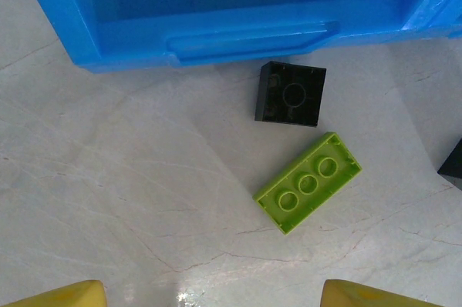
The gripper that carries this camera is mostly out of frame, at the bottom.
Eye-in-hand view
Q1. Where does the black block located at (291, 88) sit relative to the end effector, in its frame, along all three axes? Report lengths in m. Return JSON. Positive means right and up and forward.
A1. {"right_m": 0.043, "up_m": 0.046, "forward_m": 0.103}

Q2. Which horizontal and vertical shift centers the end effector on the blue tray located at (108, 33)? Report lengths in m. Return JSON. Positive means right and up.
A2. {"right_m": -0.041, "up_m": 0.073}

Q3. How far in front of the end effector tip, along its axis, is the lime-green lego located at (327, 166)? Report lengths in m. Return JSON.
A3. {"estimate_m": 0.108}

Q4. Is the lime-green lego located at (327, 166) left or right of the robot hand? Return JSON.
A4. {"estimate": "right"}

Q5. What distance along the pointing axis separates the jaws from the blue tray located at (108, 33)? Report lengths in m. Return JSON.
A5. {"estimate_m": 0.064}

